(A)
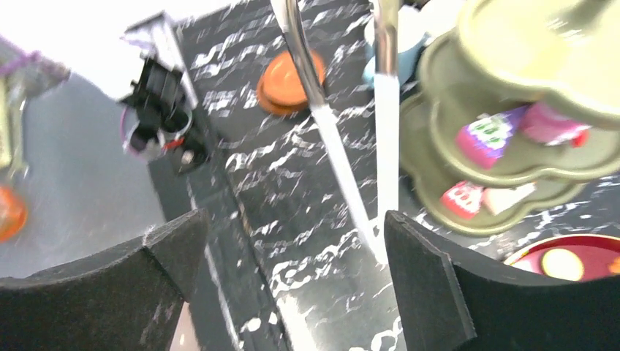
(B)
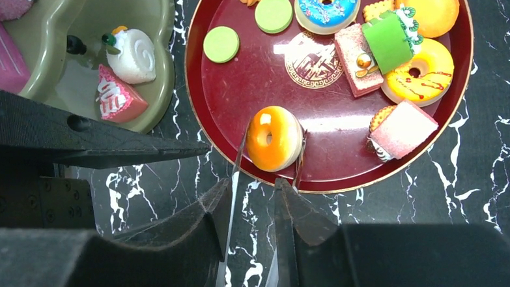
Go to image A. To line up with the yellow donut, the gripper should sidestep right.
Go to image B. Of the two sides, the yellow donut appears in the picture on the right.
